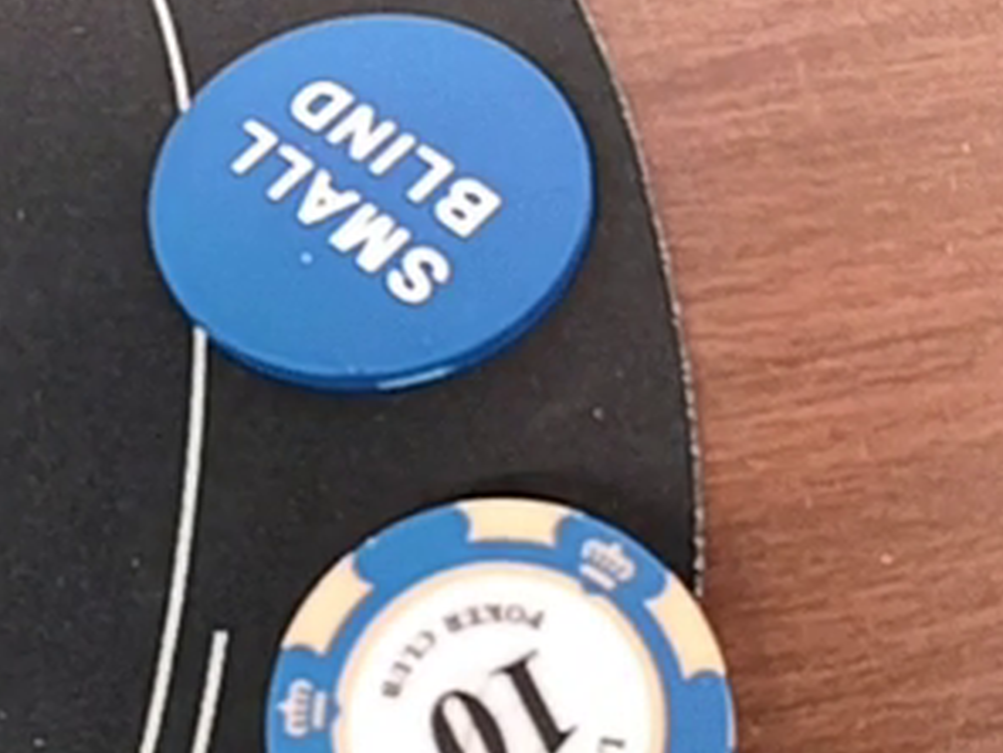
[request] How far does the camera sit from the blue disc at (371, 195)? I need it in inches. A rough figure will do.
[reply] 5 in
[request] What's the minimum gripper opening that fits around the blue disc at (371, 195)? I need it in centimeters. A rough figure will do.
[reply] 5 cm
